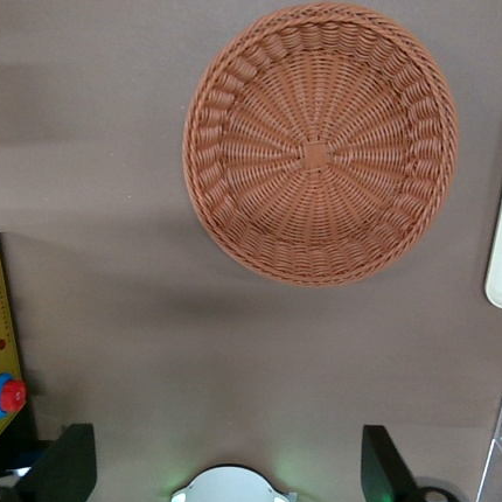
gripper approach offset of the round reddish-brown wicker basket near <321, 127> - 38.2 cm
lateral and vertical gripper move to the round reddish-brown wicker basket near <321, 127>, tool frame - right: 7.7 cm, up: 17.1 cm
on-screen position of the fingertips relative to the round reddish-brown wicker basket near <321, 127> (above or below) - below
